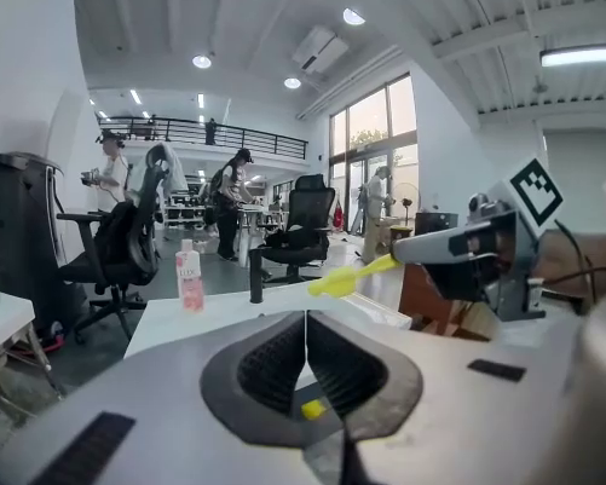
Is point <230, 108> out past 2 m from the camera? Yep
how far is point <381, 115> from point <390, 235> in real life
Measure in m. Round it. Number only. 3.2
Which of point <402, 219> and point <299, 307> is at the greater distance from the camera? point <402, 219>
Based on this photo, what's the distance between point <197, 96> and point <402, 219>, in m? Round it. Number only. 6.7
